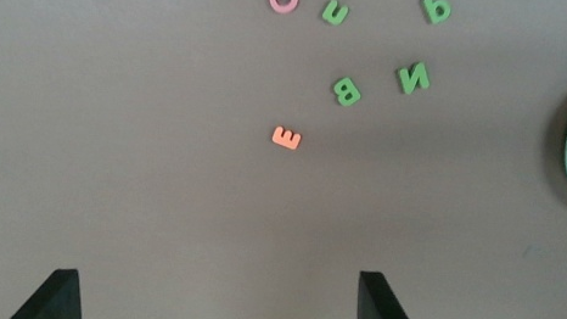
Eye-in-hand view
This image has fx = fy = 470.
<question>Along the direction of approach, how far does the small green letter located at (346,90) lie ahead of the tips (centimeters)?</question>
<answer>~41 centimeters</answer>
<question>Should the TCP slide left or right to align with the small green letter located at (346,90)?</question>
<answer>right</answer>
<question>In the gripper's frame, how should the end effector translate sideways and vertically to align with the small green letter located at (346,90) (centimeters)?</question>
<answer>13 centimeters right, 6 centimeters up</answer>
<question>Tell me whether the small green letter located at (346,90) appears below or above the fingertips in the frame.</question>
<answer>above</answer>
